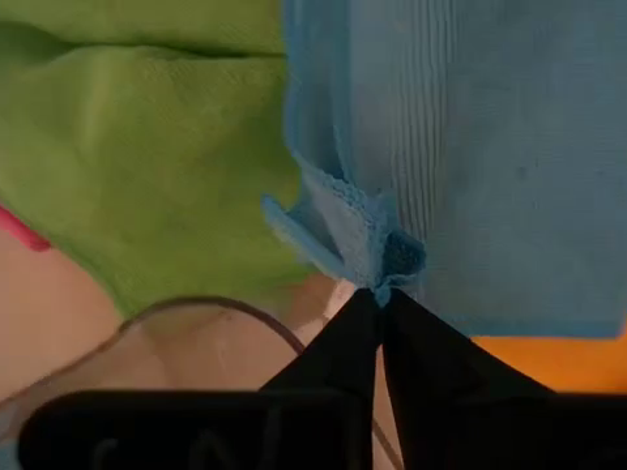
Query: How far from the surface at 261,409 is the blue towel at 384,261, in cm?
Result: around 7.9 cm
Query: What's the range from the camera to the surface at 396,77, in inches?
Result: around 4.9 in
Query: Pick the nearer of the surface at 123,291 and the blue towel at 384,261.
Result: the blue towel at 384,261
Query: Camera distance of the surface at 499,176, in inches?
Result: around 5.1 in
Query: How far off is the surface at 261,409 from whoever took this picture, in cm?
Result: around 3.4 cm
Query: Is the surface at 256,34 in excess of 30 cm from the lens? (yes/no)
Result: no
